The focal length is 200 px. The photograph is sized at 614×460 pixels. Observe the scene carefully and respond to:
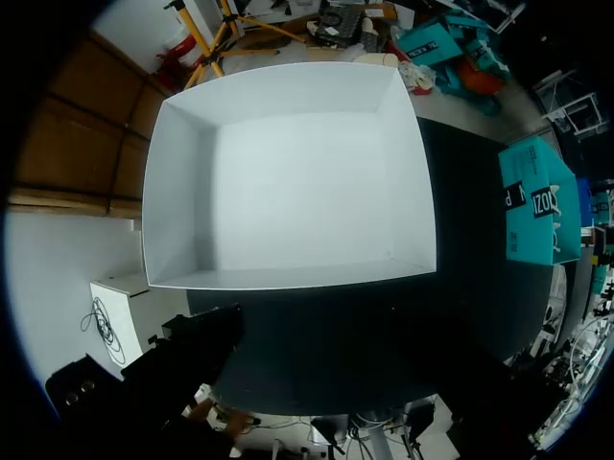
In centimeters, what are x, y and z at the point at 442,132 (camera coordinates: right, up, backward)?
(28.9, 23.1, -34.2)

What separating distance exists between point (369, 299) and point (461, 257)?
0.223 m

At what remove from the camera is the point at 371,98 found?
0.288 m

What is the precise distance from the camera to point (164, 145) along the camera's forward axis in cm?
23.4

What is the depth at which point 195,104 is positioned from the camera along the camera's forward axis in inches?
9.76

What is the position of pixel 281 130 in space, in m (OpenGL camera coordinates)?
(-0.060, 0.198, -0.342)

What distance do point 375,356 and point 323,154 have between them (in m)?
0.404

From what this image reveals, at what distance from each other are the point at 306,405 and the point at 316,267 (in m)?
0.344

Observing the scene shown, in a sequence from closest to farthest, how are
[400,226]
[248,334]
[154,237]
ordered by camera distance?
[154,237] < [400,226] < [248,334]

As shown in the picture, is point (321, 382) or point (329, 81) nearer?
point (329, 81)

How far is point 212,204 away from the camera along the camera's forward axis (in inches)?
13.51

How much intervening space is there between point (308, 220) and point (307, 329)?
19.8 cm

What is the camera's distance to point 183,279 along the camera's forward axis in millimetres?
262

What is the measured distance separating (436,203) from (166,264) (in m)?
0.489

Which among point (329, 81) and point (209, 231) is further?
point (209, 231)

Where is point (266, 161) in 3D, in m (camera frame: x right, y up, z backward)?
(-0.086, 0.134, -0.342)

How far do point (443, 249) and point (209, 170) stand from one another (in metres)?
0.487

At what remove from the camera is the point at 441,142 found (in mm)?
342

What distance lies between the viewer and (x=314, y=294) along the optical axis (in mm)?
345

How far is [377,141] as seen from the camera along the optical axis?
0.341m

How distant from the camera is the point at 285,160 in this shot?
342 millimetres

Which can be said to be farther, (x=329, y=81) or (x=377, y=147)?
(x=377, y=147)

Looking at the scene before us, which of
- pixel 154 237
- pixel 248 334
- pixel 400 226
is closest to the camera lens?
pixel 154 237
